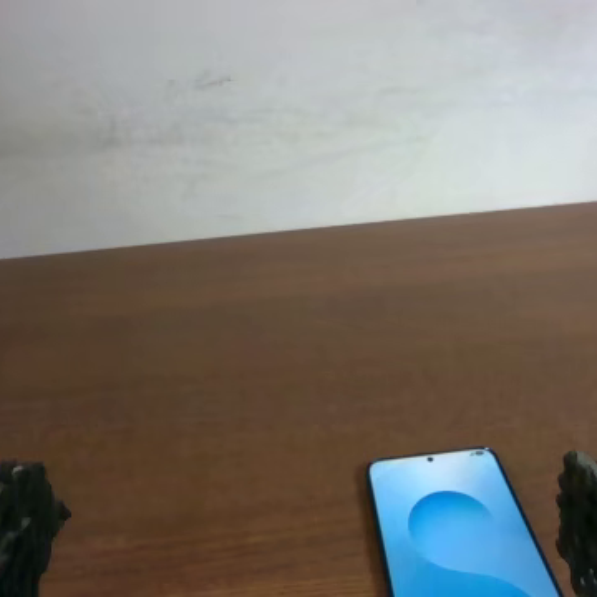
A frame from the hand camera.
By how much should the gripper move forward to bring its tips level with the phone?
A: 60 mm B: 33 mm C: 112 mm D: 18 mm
C: 112 mm
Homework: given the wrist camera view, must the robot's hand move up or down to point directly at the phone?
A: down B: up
A: down
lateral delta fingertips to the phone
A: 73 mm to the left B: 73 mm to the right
B: 73 mm to the right
